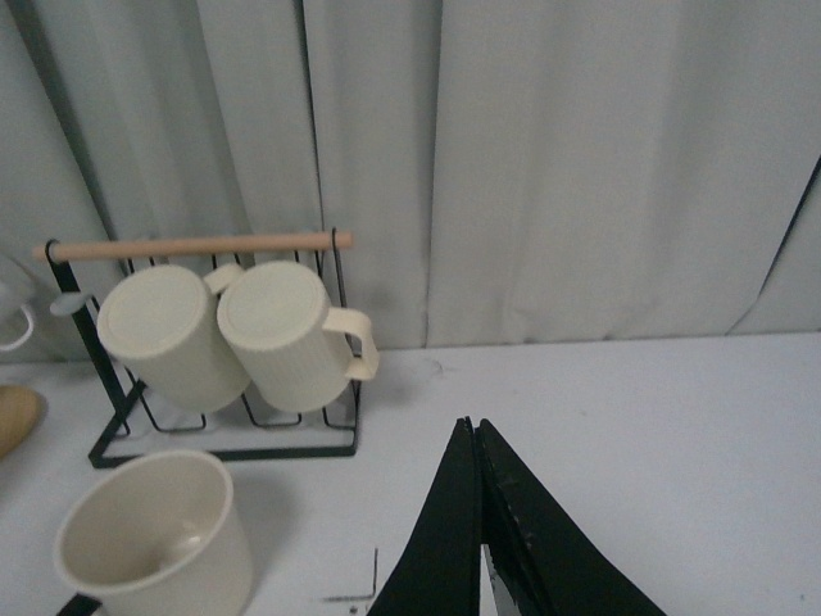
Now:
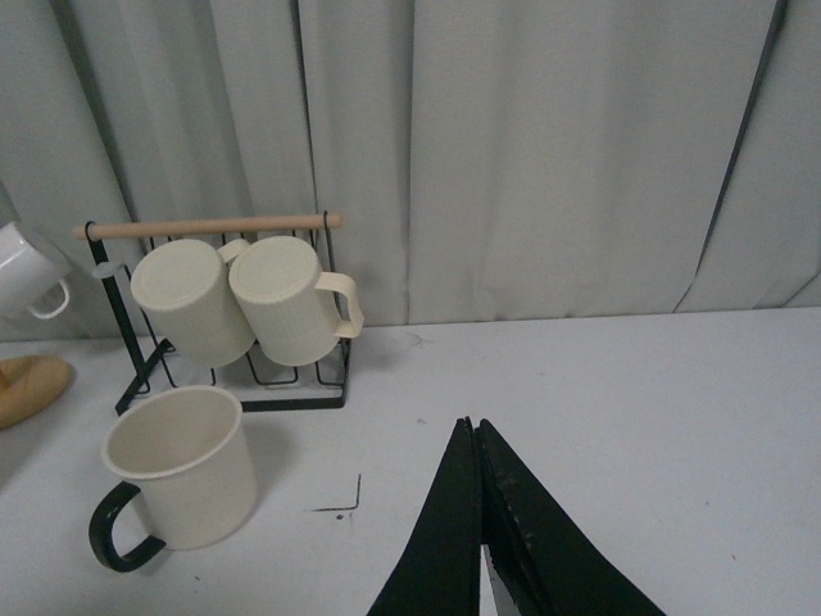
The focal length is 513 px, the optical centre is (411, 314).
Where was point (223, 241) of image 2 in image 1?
[213, 264]
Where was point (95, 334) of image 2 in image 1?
[72, 357]
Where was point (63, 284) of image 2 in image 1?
[26, 310]
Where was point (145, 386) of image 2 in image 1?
[124, 429]
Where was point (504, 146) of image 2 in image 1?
[547, 149]
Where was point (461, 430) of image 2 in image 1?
on the gripper
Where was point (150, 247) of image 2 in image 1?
[128, 266]
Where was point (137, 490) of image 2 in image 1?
[102, 605]
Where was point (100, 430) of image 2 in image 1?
[70, 485]
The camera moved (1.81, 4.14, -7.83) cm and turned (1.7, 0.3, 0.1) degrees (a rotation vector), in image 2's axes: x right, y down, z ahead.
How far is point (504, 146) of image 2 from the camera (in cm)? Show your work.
Same point in image 1: (547, 149)
Lens distortion: small
Without the rotation = (547, 149) rotated by (-1.7, -0.3, -0.1) degrees = (543, 166)
Shift in x = 543 − 504 = 39 px
Pixels from centre = 543 − 411 = 132 px
Depth = (focal length × move right − pixels from centre × move ahead) ÷ shift = (513 × 1.81 − 132 × (-7.83)) ÷ 39 = (928.53 − (-1033.56)) ÷ 39 = 1962.09 ÷ 39 = 50.3 cm
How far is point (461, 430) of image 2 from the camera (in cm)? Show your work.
Same point in image 1: it moves with the camera, so can't triangulate
Depth ≈ 9.2 cm
